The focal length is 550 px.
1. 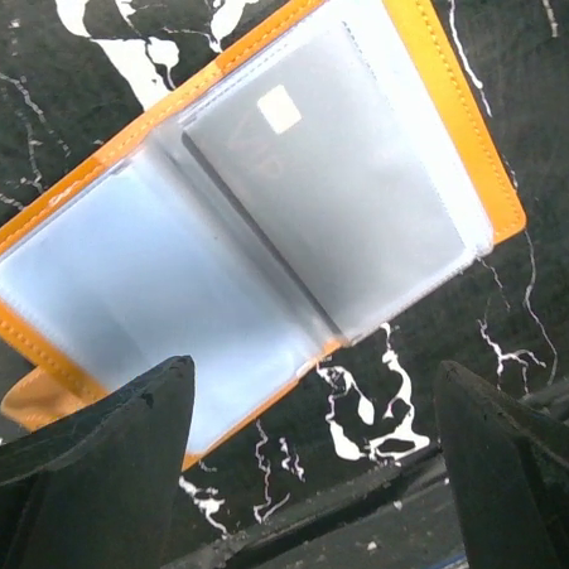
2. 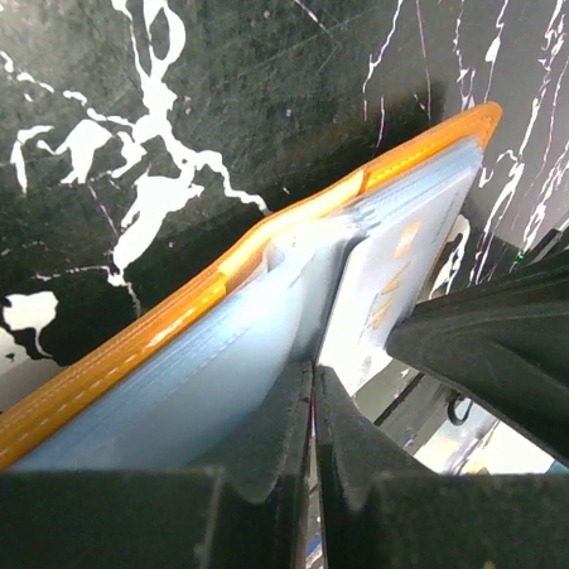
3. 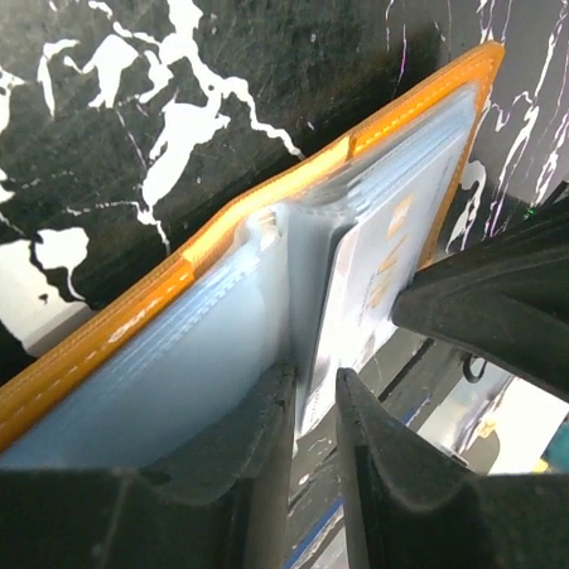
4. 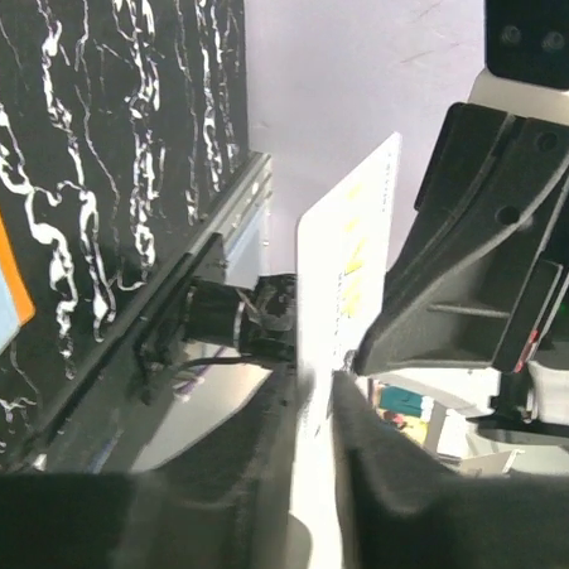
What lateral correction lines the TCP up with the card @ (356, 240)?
1.2 cm right.
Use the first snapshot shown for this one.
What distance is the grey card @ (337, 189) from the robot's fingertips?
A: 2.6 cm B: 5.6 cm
B
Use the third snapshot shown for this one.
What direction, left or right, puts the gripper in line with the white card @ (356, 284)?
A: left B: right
B
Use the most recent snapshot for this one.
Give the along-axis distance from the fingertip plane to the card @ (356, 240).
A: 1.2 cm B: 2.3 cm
B
